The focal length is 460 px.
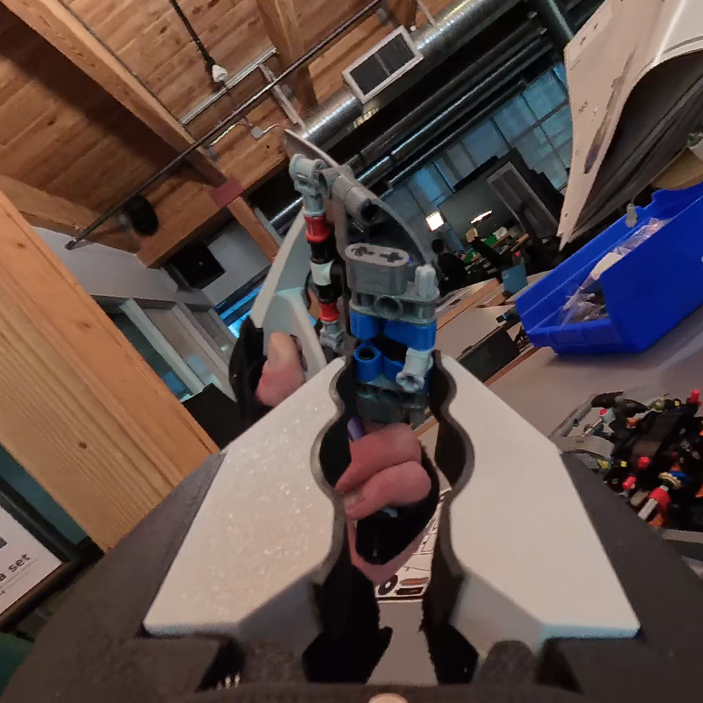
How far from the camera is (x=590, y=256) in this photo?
0.685m

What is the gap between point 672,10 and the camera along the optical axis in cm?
26.0

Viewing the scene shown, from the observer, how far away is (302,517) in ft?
0.253

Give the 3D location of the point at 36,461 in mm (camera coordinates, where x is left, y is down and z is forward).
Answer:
(449, 167, 706)

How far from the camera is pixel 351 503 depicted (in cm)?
20.6

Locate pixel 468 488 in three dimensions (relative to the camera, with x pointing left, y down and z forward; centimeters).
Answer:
(-2.2, 2.6, 8.1)

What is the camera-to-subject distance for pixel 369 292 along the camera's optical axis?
0.121 meters

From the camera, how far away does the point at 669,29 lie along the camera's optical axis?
10.01 inches

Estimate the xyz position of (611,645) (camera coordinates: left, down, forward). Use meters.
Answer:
(-0.034, 0.039, 0.054)

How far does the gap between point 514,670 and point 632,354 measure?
1.771 feet

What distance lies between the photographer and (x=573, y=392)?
51.4cm

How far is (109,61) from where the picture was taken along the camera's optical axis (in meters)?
3.235

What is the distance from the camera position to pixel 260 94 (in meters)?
4.086
